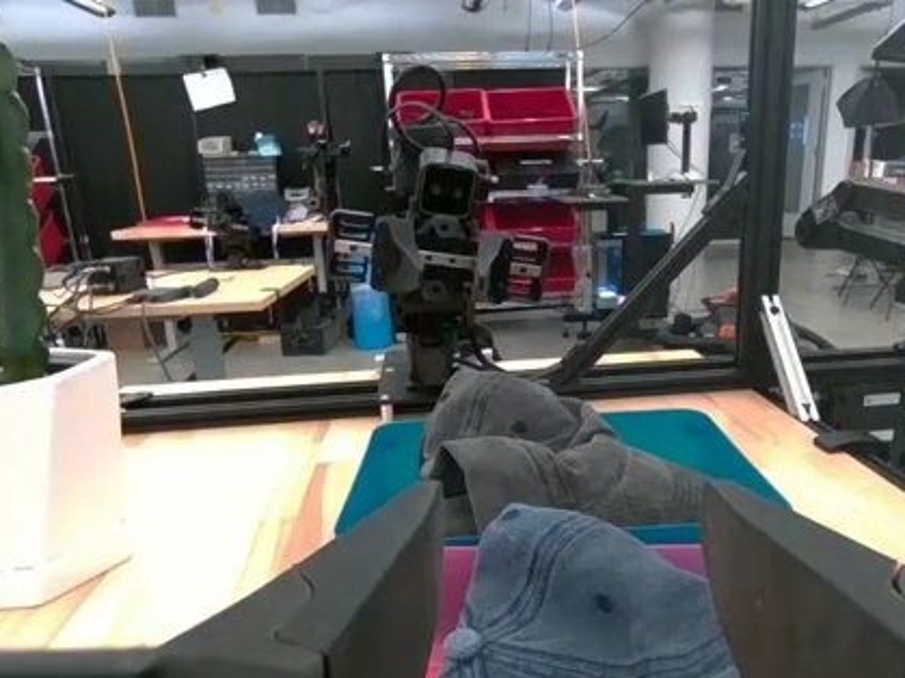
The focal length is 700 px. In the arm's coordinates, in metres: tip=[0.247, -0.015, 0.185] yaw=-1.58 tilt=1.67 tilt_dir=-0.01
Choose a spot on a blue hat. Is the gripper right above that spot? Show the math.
Blue hat: at (644, 670)
Spot straight below the gripper: below the image
Gap right in the image ≈ 0.037 m
Gap up in the image ≈ 0.133 m
Image right, in the arm's axes = (cos(yaw), sin(yaw)) = (cos(-1.58), sin(-1.58)) = (-0.009, -1.000)
Image up, in the arm's axes = (-sin(yaw), cos(yaw)) = (1.000, -0.009)
Move = gap right × image right + gap up × image up = 0.037 × (-0.009, -1.000) + 0.133 × (1.000, -0.009) = (0.133, -0.038) m
New position = tip + move = (0.247, -0.015) + (0.133, -0.038) = (0.380, -0.053) m
Length of the move = √(0.133² + (-0.038)²) = 0.138 m
Lined up (within 0.02 m)? 0.138 ≥ 0.02, so no
